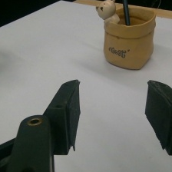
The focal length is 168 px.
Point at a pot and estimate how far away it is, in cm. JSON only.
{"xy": [129, 37], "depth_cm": 23.6}
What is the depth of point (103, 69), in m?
0.294
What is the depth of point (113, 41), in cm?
25.5
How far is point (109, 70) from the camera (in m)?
0.288
